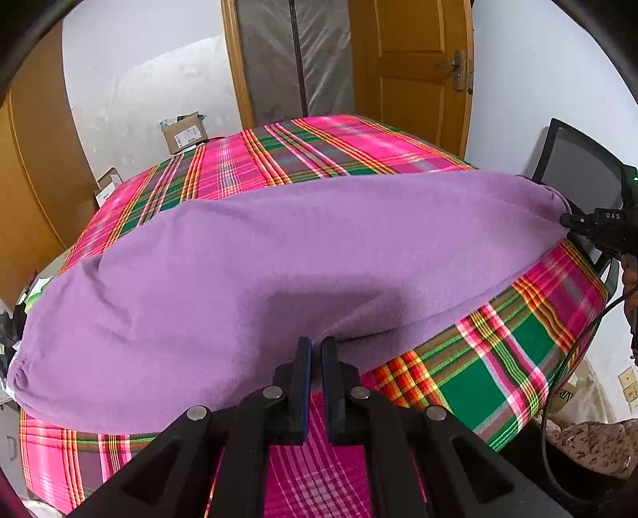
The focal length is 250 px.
Measured from the camera, the surface at (215, 120) is 102.9 centimetres away.
Between the surface at (397, 249) and the surface at (377, 352), the distance is 8.2 centimetres.
The real-world distance between the surface at (329, 253) and the surface at (447, 129) is approximately 102.4 centimetres.
Ranking the surface at (329, 253) and the surface at (447, 129) by depth, the farther comes out as the surface at (447, 129).
The surface at (384, 98) sits 109.3 centimetres from the camera.
The segment joining the surface at (477, 289) and the surface at (384, 98) has a length of 144.7 centimetres.
The distance between the lens and the surface at (397, 249) is 17.5 centimetres.
